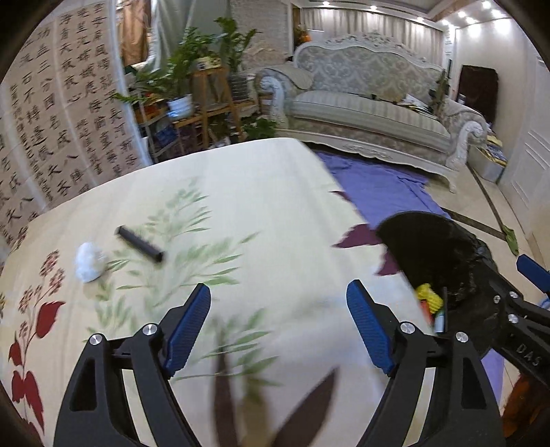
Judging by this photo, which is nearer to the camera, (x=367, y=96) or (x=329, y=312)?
(x=329, y=312)

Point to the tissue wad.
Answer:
(89, 262)

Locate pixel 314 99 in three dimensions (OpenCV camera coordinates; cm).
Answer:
(27.2, -97.6, 132.1)

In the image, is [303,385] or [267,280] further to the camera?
[267,280]

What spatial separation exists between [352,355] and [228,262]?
4.90 inches

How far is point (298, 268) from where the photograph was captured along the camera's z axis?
0.558 ft

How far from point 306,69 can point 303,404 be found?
232.6cm

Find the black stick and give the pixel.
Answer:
(140, 243)

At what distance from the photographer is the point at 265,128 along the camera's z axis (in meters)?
1.412

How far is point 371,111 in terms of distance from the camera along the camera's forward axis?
47.05 inches

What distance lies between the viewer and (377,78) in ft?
4.619

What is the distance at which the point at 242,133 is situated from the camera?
52.74 inches

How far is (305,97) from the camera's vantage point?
1.344 metres

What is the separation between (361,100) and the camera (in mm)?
1227

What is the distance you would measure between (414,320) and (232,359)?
5.40 inches

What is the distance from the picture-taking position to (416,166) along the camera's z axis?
1304 mm

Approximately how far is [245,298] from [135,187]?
273mm

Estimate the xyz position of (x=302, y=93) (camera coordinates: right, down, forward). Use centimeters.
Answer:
(19.4, -107.8, 138.9)

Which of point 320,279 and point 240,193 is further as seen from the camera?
point 240,193
